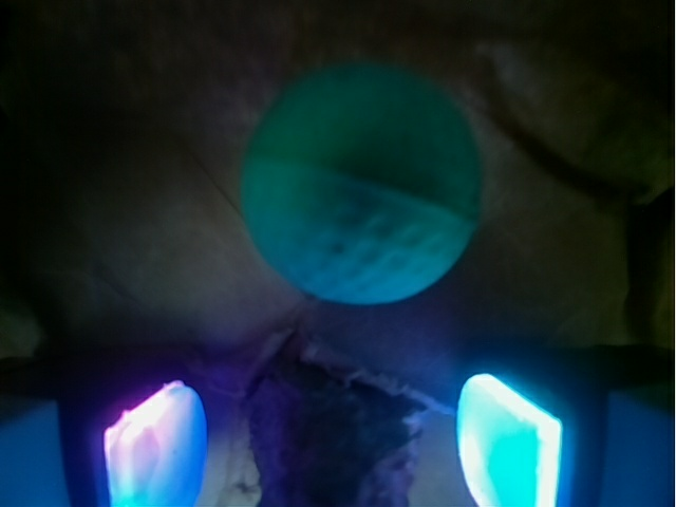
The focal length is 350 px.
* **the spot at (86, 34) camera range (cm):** 6.1
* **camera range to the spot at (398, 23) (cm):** 6.2
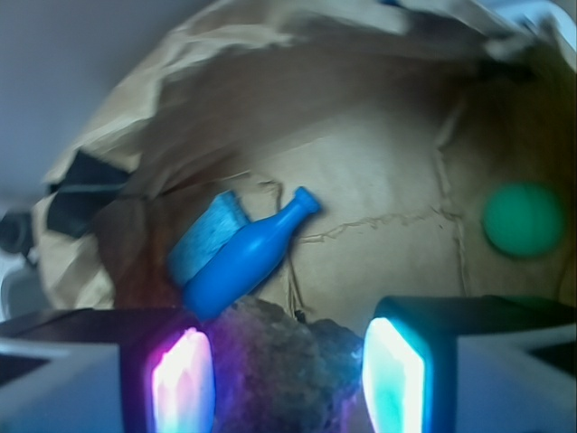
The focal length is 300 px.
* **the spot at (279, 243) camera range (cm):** 18.2
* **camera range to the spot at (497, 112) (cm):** 17.5
